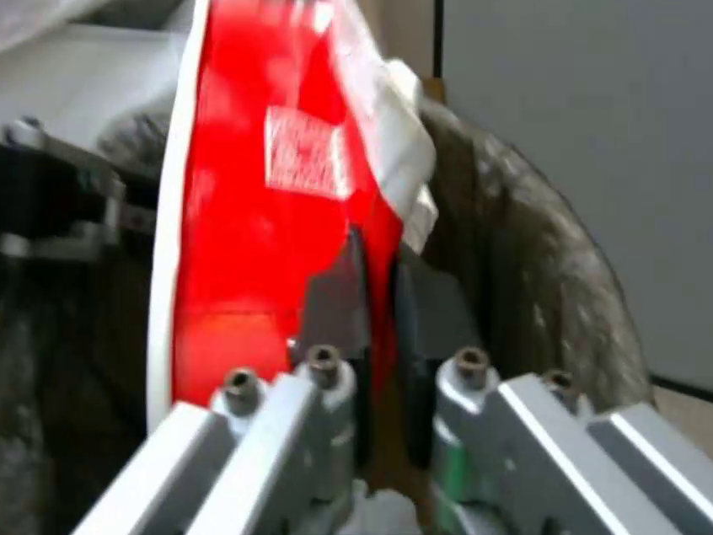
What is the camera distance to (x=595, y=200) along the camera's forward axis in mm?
752

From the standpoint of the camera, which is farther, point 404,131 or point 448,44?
point 448,44

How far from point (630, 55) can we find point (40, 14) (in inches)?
36.75

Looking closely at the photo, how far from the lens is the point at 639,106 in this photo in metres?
0.686

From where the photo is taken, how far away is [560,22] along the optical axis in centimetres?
73.0

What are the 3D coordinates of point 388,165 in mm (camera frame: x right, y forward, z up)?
(10, 135, 25)

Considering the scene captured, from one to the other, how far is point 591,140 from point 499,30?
0.751 ft

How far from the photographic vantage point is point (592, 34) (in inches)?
27.80

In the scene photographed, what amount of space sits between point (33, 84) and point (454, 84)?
753mm

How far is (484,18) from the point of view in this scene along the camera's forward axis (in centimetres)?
80.6

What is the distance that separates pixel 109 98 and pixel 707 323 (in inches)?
41.62

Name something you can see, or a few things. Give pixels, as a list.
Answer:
- cup (269,193)

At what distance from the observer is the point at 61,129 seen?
65.8cm

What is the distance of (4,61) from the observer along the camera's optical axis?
1.961 feet

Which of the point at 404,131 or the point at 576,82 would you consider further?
the point at 576,82

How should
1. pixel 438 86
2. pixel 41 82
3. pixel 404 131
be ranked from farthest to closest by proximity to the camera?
pixel 438 86
pixel 41 82
pixel 404 131

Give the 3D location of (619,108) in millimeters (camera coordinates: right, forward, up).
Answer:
(442, 703, 201)

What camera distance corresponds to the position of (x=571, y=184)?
30.31 inches
